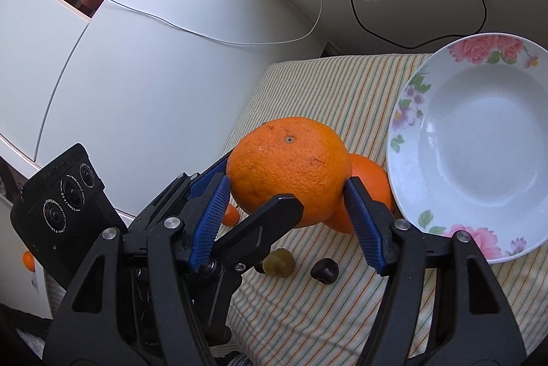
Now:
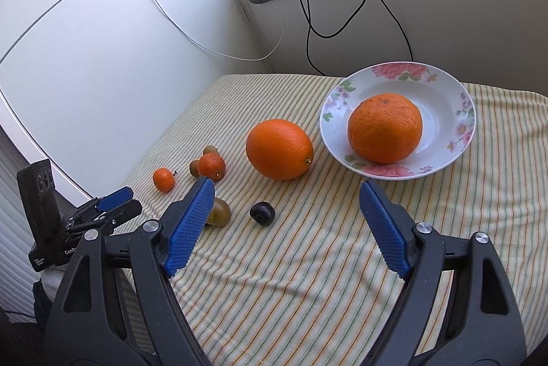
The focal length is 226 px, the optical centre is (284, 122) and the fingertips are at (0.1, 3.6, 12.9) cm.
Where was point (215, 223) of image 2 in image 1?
[279, 276]
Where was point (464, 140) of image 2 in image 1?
out of view
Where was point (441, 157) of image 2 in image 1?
[539, 221]
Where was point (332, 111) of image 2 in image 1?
[403, 132]
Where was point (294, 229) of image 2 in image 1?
[357, 291]
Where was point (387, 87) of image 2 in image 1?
[473, 77]
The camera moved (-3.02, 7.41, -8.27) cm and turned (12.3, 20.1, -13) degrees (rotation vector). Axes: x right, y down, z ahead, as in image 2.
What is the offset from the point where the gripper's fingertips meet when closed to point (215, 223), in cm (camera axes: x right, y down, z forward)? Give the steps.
In image 1: (279, 276)
Lens distortion: too large to triangulate
Depth by eye ≈ 22.1 cm
Right of the camera ≈ -7.5 cm
Down from the camera ≈ 11.0 cm
From the fingertips = (right, down, depth) − fingertips = (-7.5, 11.0, 22.1) − (0.1, 3.6, 12.9) = (-7.6, 7.4, 9.2) cm
Would the fingertips close on that exact spot? no
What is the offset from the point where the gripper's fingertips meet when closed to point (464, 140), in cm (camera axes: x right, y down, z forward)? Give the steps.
In image 1: out of view, so can't triangulate
Depth by eye ≈ 15.8 cm
Right of the camera ≈ 16.5 cm
Down from the camera ≈ 1.7 cm
From the fingertips = (right, down, depth) − fingertips = (16.5, 1.7, 15.8) − (0.1, 3.6, 12.9) = (16.4, -1.9, 2.9) cm
Would the fingertips close on that exact spot? no
